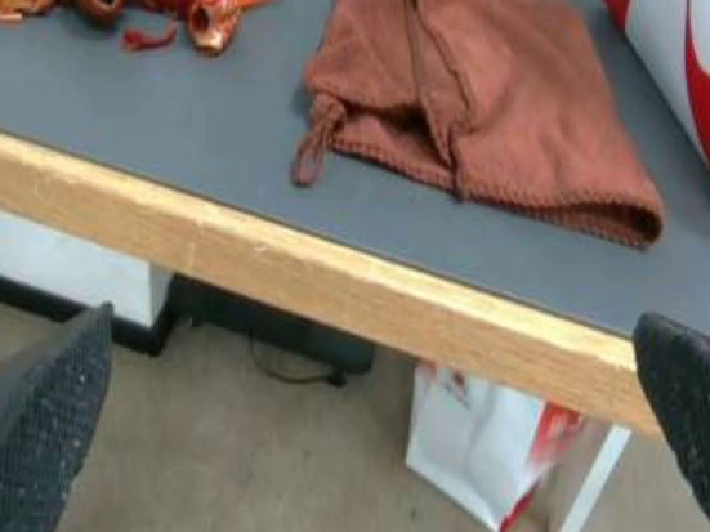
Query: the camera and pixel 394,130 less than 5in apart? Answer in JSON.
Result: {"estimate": false}
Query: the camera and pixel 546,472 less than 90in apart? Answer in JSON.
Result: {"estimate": true}
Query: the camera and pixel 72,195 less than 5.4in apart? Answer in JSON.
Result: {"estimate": false}
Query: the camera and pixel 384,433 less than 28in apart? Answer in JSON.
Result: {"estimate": false}
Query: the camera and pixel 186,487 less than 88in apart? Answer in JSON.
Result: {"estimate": true}
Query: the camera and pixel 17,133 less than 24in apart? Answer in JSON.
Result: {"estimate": true}
